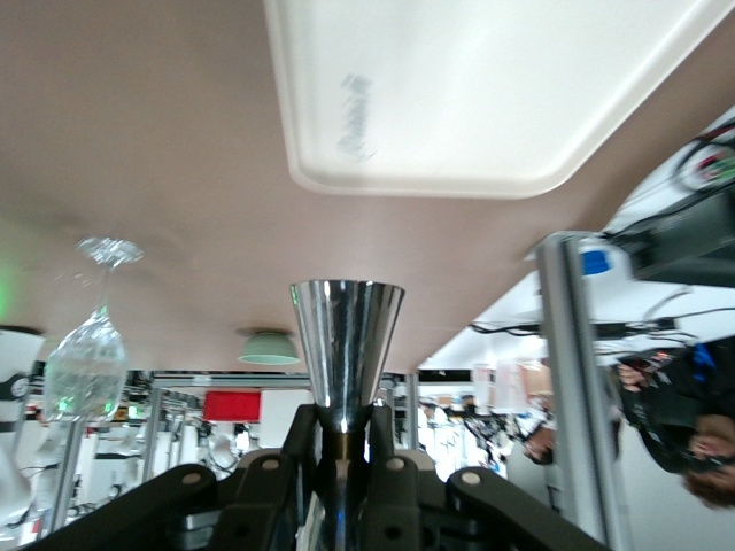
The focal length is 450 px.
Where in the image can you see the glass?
(86, 362)

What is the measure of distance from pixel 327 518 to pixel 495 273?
52.6 cm

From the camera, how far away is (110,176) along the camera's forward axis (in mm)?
378

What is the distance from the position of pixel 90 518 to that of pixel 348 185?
1.053 feet

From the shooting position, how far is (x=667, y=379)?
65.67 inches

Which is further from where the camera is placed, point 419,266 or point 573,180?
point 419,266

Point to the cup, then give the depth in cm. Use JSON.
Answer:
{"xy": [345, 340], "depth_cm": 14.1}

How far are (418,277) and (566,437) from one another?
0.285 meters

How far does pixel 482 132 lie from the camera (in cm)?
32.1

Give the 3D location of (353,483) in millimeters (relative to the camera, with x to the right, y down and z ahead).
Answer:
(-6, 64, 139)

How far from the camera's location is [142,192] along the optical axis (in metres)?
0.403

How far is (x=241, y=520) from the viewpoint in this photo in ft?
0.291

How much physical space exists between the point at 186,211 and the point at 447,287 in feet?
1.285

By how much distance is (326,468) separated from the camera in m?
0.142

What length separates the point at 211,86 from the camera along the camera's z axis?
0.917 feet

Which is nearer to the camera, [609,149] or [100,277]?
[609,149]

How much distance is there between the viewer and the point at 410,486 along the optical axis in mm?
108

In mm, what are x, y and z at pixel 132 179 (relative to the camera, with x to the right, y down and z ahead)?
(-206, -87, 382)

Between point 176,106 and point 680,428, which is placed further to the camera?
point 680,428

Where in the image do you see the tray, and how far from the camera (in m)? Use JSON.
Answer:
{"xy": [482, 92], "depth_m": 0.283}
